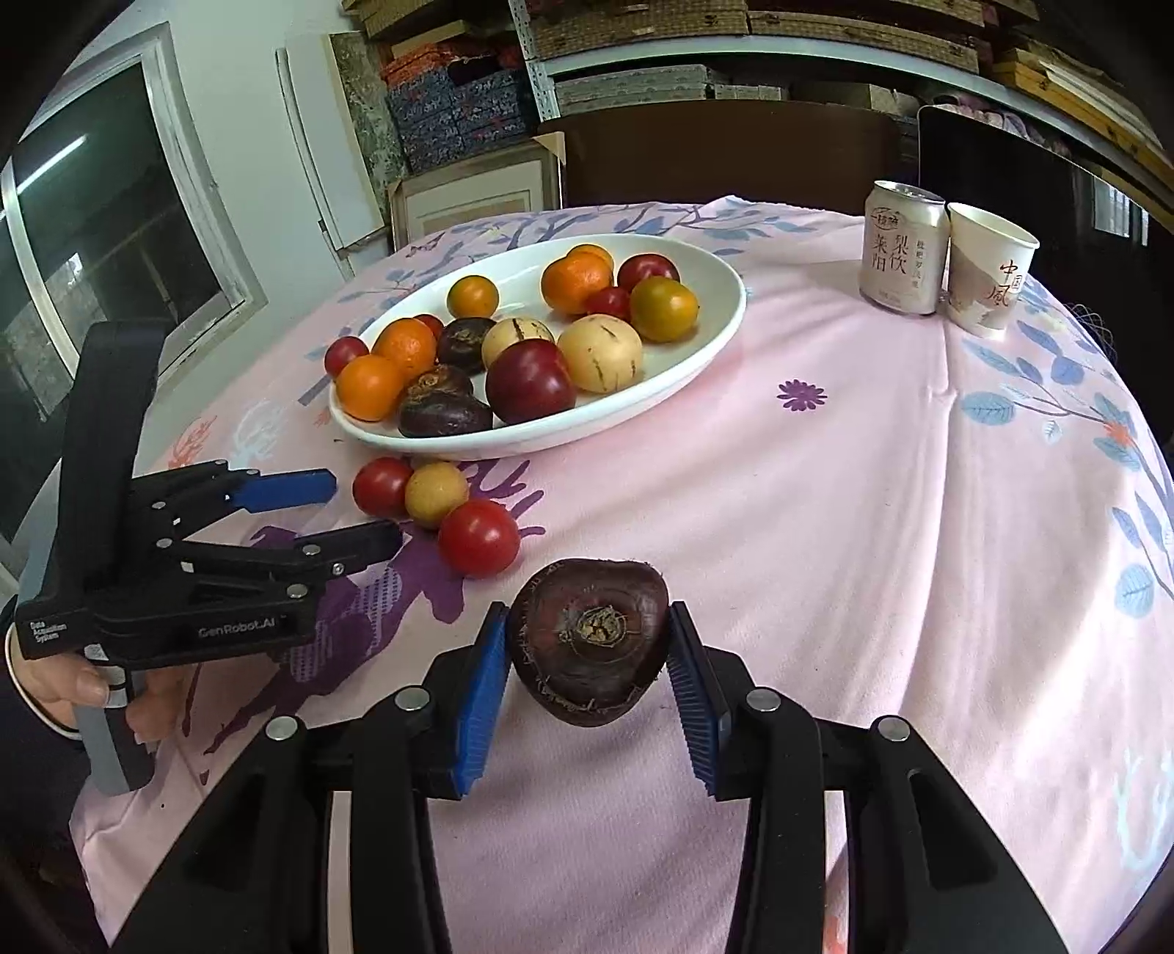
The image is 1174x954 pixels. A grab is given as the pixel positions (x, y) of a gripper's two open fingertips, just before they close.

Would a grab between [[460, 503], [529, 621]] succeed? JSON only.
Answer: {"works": false, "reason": "blocked"}

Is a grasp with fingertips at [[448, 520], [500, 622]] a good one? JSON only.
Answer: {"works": false, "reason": "blocked"}

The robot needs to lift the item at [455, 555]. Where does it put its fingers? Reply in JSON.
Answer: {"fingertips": [[437, 587], [535, 519]]}

